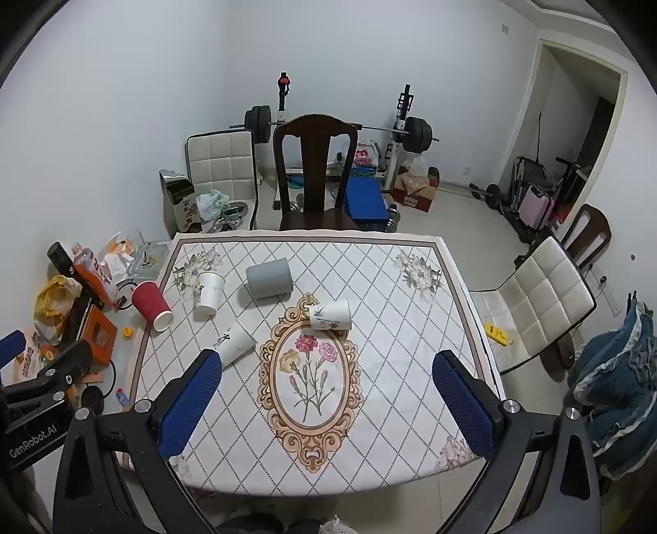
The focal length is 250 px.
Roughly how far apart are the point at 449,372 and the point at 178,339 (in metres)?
0.612

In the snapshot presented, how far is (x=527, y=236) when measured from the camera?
2.102 meters

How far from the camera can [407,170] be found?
2.137m

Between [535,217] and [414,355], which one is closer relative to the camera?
[414,355]

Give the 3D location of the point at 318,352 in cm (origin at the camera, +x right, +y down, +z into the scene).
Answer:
(-1.9, 16.1, 55.0)

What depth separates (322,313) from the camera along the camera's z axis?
54.7cm

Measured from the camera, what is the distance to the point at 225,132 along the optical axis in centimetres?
115.7

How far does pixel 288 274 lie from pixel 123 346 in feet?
1.625

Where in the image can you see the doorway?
(575, 123)

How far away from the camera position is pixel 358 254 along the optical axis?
0.749 meters

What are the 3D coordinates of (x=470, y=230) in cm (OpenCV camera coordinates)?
(140.0, -48.1, 214.9)

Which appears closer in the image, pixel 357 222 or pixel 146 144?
pixel 146 144

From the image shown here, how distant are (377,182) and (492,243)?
4.162 feet

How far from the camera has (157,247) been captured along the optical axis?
0.690m

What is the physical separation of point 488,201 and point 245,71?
2.954m

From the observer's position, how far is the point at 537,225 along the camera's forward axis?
2.035m

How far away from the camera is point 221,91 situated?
4.905 feet

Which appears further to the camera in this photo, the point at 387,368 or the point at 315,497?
the point at 387,368
